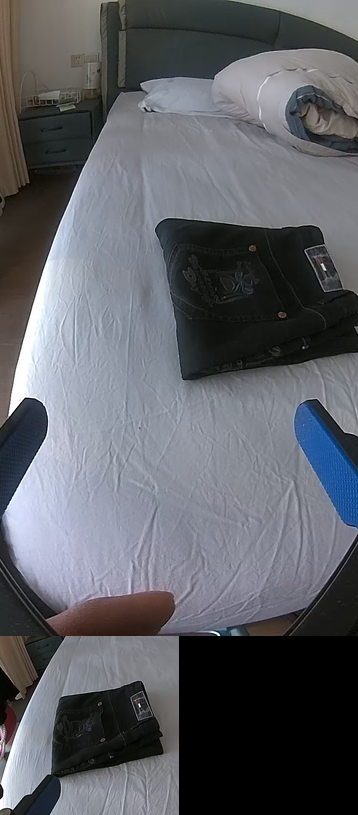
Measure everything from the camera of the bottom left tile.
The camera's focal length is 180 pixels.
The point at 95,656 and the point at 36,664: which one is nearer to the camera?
the point at 95,656
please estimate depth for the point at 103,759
34 centimeters
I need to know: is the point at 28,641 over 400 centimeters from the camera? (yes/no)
no
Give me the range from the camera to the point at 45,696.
62 centimeters
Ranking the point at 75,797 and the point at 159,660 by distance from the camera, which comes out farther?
the point at 159,660
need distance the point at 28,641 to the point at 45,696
172 centimeters
